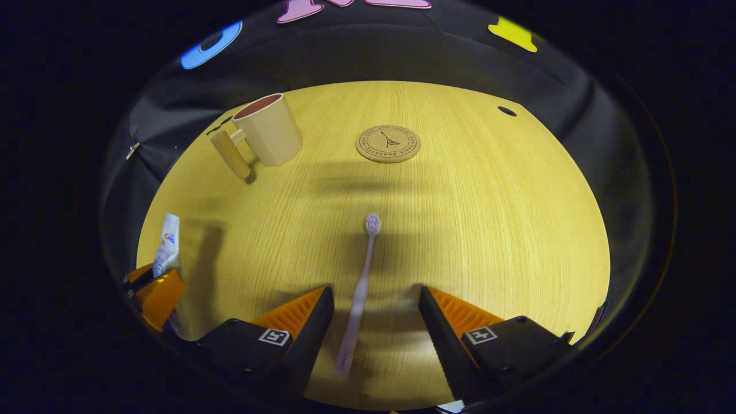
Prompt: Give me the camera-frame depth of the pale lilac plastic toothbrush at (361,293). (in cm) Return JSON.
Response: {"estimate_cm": 14.5}

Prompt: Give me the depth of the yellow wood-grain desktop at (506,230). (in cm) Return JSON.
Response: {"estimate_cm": 16.5}

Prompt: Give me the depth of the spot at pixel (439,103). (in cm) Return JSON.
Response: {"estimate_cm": 31.3}

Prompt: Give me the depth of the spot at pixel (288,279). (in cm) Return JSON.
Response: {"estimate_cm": 15.6}

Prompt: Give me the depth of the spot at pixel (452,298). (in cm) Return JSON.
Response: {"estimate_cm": 11.6}

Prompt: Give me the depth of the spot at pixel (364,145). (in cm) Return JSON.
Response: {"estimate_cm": 24.1}

